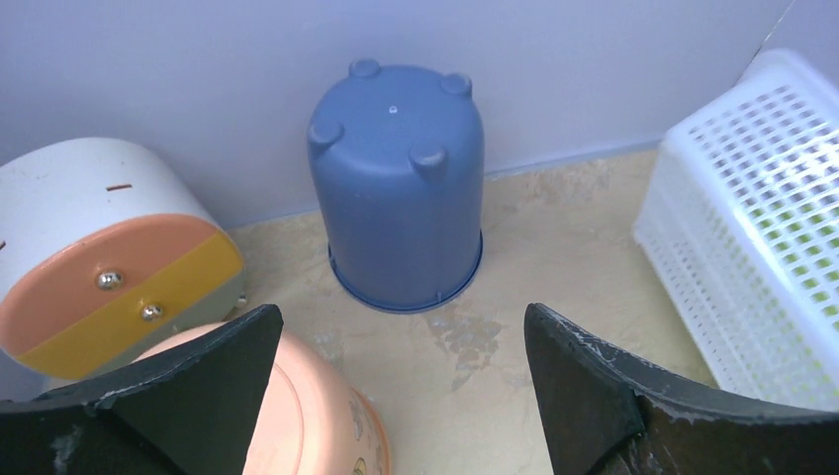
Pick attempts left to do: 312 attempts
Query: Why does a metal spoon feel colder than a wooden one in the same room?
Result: Metal conducts heat away from your hand faster than wood does.
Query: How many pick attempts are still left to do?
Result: 312 attempts
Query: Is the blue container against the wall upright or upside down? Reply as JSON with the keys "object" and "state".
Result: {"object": "blue container", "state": "upside down"}
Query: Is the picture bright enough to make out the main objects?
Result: Yes, the scene is lit well enough to see the main objects clearly.
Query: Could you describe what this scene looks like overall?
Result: Several household-looking items sit on a beige, stained surface in front of a pale bluish wall. A blue container with rounded knobs stands in the middle, with a white perforated basket on the right and a white unit with orange, yellow and grey panels on the left. A rounded pinkish object is in the left foreground, and two black gripper fingers reach in from the bottom.
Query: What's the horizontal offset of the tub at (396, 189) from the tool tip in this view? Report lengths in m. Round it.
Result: left: 0.02
